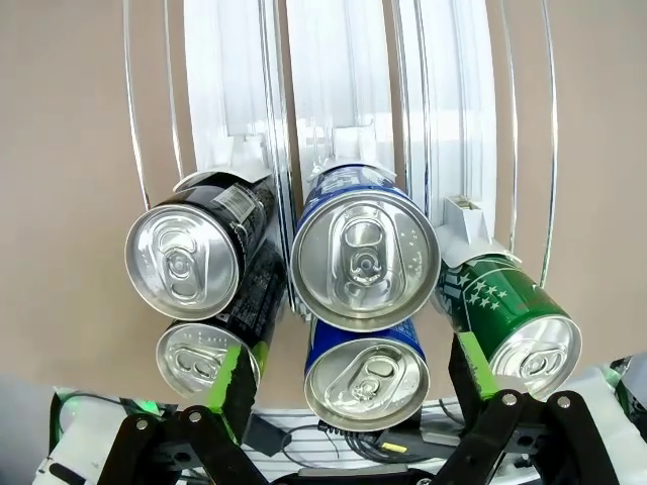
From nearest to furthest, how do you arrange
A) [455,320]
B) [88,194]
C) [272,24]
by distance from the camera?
1. [455,320]
2. [272,24]
3. [88,194]

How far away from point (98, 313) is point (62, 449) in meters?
0.328

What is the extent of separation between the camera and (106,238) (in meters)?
0.275

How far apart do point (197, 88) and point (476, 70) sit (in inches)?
7.64

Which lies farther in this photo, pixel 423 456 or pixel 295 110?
pixel 423 456

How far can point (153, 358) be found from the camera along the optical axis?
0.315m

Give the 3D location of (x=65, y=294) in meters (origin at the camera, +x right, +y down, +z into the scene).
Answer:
(-0.254, 0.047, 0.296)

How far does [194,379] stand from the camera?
0.539 feet

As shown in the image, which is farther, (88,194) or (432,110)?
(88,194)

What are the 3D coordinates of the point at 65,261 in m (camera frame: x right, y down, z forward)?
(-0.242, 0.013, 0.284)

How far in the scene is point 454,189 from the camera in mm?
246

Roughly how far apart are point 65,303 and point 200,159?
21.6 cm

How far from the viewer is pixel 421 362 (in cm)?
13.5

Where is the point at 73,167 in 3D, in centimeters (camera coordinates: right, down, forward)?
(-21.1, -6.7, 25.4)

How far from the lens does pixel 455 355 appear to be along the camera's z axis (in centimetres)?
13.4

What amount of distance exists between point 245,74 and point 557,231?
272 mm

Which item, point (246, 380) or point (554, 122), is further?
point (554, 122)

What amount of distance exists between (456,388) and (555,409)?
45mm

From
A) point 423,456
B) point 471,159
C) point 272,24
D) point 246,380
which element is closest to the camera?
point 246,380

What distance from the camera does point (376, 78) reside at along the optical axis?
0.735ft

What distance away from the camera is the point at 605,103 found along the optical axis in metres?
0.223

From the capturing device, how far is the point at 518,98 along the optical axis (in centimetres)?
22.8

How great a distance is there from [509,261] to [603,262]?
0.178 m
